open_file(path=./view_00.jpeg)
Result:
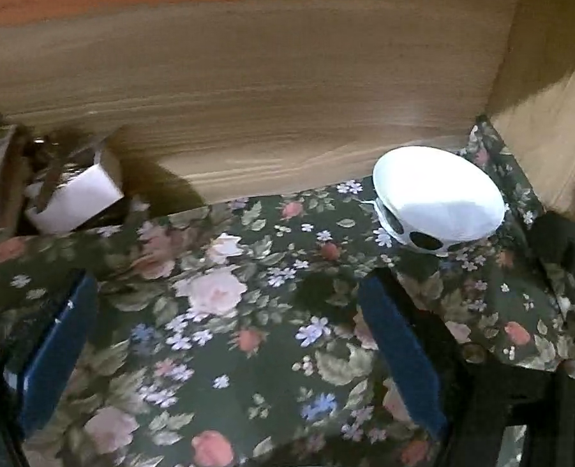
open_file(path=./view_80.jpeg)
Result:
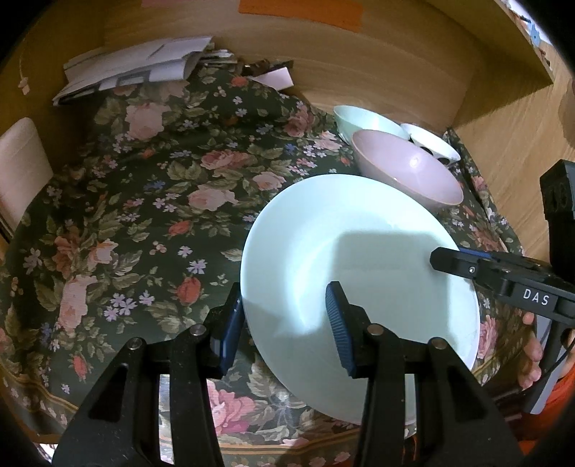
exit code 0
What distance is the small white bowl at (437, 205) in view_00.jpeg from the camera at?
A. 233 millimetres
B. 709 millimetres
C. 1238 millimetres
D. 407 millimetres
D

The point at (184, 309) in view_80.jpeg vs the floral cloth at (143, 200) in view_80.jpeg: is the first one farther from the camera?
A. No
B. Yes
A

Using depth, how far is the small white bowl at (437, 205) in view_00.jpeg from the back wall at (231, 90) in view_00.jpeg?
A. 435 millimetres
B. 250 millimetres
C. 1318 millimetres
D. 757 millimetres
B

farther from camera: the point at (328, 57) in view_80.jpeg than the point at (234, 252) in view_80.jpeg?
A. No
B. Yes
B

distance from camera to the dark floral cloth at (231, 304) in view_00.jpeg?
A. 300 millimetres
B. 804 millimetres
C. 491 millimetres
A

